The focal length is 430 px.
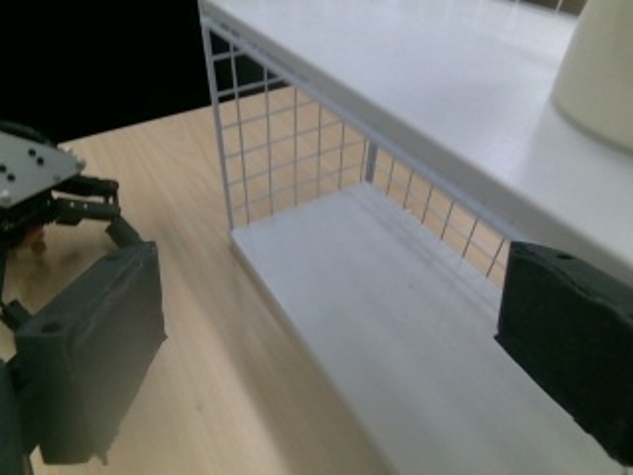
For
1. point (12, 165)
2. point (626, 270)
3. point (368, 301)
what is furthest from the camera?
point (368, 301)

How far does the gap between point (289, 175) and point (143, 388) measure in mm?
270

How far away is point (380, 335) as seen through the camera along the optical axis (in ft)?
1.00

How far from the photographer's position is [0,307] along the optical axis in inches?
11.11

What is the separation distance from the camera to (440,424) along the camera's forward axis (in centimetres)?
26.1

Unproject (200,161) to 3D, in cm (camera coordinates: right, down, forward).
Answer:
(-13.5, -8.9, 49.3)

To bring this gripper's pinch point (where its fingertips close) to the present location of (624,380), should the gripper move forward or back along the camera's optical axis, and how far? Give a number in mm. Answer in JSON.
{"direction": "back", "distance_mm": 44}

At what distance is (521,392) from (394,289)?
0.11 metres

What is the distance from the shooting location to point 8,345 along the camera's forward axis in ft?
1.00

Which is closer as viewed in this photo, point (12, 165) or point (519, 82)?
point (519, 82)

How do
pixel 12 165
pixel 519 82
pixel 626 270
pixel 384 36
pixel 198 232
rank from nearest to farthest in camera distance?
pixel 626 270, pixel 519 82, pixel 384 36, pixel 12 165, pixel 198 232

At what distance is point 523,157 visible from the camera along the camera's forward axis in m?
0.13

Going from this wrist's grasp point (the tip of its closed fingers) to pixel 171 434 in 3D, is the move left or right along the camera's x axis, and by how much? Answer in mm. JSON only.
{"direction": "left", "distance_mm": 93}

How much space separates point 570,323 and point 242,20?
20.8 centimetres

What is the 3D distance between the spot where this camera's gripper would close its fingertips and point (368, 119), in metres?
0.07

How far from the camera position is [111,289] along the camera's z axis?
0.246 feet

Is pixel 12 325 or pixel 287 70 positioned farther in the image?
pixel 12 325

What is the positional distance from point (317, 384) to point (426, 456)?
0.261ft

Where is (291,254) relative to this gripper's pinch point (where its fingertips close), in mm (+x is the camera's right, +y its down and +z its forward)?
(-24, 8, 250)

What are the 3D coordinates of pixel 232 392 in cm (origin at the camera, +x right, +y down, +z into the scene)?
(-5.7, 10.4, 28.5)

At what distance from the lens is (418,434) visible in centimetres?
25.7

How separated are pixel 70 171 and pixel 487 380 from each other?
1.017ft

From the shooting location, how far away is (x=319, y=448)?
26.1 centimetres

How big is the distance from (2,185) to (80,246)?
138mm

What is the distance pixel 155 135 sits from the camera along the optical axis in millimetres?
534

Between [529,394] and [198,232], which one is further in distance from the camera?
[198,232]

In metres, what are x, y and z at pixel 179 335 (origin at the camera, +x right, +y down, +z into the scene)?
(-0.103, 0.073, 0.317)
